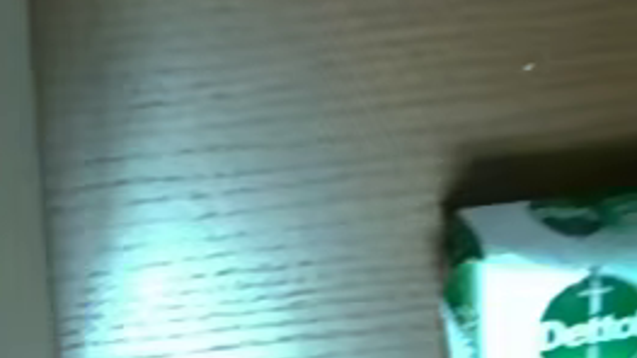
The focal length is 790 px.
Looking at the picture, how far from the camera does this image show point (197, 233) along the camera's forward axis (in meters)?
0.187

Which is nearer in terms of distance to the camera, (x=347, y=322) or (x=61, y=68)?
(x=61, y=68)

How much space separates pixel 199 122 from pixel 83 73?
27 millimetres

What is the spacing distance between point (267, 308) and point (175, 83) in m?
0.061

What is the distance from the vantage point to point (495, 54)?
7.17 inches

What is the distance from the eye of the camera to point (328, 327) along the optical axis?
20.2 centimetres

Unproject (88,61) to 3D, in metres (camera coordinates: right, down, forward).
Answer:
(-0.050, -0.025, 0.167)

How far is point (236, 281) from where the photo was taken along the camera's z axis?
193mm

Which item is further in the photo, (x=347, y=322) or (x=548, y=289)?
(x=347, y=322)

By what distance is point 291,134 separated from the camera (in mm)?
181

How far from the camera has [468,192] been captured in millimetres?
194

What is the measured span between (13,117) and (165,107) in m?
0.036

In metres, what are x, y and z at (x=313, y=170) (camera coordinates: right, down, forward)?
(-0.001, -0.002, 0.185)

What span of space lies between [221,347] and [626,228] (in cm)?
10.0

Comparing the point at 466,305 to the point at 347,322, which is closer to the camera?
the point at 466,305

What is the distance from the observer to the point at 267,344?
0.201 m

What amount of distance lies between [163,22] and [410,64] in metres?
0.056

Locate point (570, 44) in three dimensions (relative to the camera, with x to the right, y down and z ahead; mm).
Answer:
(59, -32, 184)

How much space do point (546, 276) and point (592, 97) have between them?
4.8 centimetres

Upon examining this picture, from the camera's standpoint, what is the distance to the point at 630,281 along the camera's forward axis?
0.175 m

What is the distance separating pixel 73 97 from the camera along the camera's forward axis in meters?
0.170
